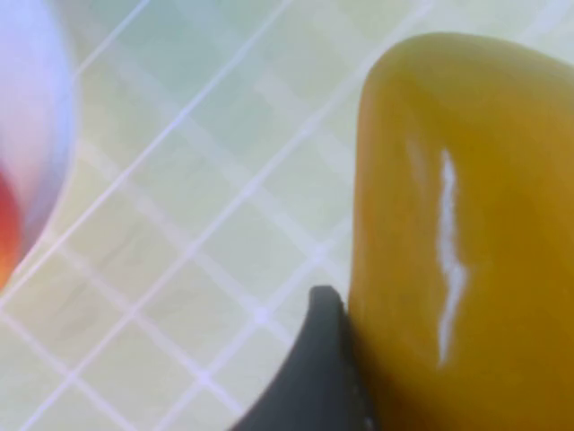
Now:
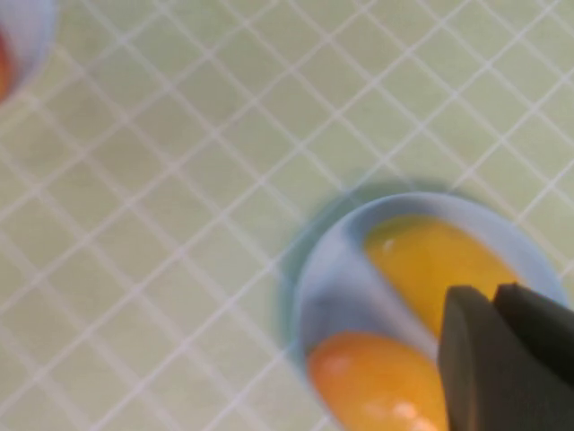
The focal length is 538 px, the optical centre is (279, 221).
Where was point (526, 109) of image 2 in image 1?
out of view
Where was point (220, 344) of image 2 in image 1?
out of view
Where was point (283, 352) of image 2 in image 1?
out of view
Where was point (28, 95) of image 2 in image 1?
[26, 263]
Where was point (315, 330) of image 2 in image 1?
out of view
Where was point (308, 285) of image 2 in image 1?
out of view
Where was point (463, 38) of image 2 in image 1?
out of view
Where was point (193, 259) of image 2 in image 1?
out of view
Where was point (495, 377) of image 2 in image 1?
on the gripper
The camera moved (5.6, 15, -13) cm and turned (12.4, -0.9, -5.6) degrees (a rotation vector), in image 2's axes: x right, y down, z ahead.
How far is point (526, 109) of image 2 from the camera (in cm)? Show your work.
Match in image 1: out of view, so can't triangulate
Depth ≈ 43.8 cm
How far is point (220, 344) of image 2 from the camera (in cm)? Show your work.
Match in image 1: out of view, so can't triangulate
Depth ≈ 36.4 cm
